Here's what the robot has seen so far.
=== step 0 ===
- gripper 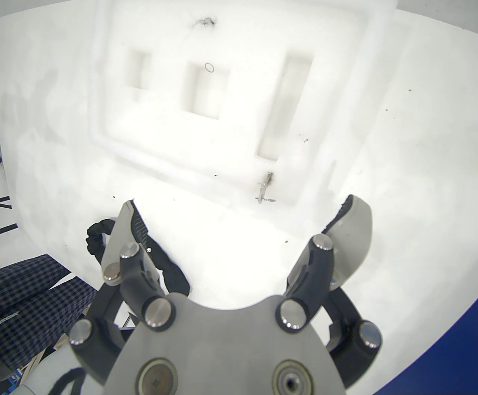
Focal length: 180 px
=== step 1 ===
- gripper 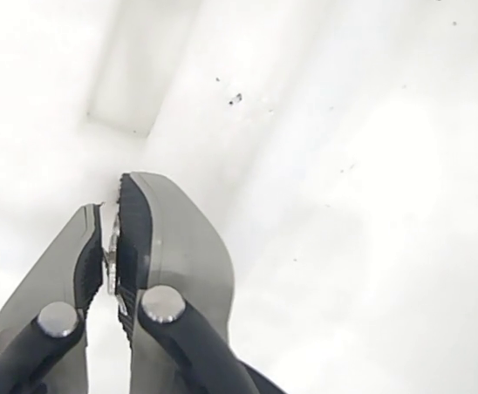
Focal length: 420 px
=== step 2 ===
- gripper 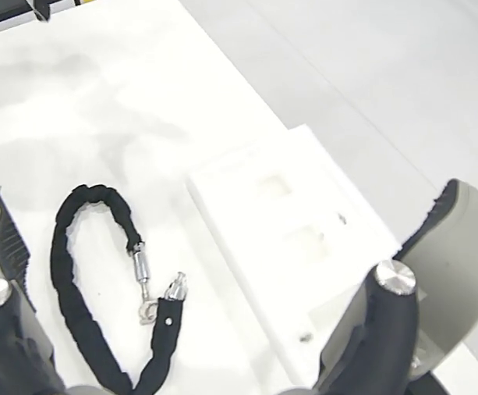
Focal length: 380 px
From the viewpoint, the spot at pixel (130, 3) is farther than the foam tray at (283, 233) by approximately 220 millimetres.
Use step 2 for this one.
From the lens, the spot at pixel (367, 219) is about 512 millimetres away.
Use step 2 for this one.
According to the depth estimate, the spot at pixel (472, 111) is 1441 millimetres from the camera.
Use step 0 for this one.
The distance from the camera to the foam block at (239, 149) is 187 millimetres.
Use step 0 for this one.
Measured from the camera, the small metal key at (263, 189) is 187 millimetres away.
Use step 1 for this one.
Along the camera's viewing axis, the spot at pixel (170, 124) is 142 millimetres out.
